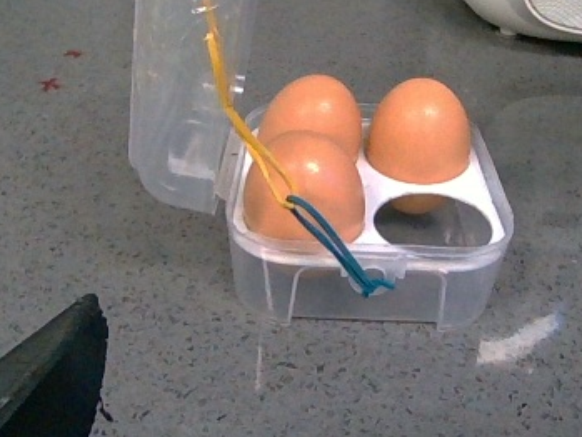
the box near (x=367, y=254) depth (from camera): 214 mm
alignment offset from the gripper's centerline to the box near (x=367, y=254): 7 mm to the right, 58 mm down
